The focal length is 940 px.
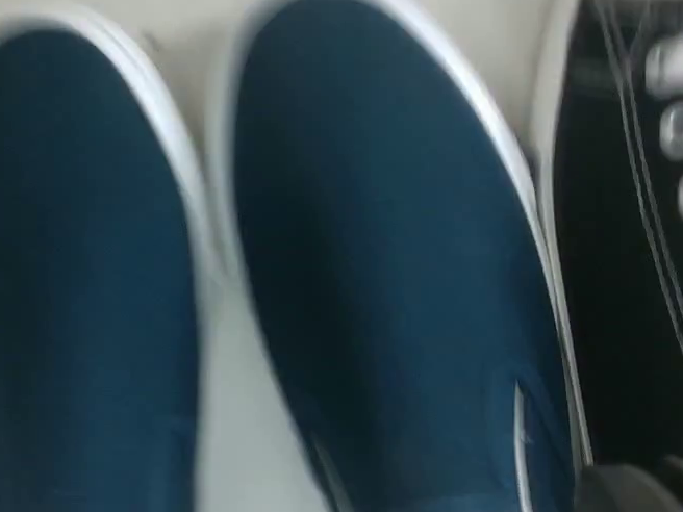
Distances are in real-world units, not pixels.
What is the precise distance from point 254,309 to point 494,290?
76 millimetres

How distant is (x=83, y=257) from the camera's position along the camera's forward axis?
0.266 metres

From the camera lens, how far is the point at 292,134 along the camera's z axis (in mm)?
277

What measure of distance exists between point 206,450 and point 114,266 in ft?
0.245

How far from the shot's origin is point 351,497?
0.906 ft

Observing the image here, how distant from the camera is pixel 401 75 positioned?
0.903ft

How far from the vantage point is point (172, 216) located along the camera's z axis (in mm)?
282

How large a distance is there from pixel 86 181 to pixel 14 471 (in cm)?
8.6

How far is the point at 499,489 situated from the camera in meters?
0.265

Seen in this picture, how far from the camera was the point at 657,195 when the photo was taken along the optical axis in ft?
0.853

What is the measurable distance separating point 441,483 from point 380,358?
3.9 cm

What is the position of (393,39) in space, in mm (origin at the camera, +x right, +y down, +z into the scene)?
(15, -62, 277)

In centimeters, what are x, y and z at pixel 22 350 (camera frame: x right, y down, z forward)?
(-9.1, 2.7, 26.2)

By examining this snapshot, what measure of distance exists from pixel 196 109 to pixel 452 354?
0.389ft

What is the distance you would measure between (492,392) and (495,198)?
0.185ft

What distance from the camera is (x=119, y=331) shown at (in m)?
0.268

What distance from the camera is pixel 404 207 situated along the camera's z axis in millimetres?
272

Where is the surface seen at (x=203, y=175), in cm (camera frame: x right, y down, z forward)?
(-4.4, -2.6, 30.2)
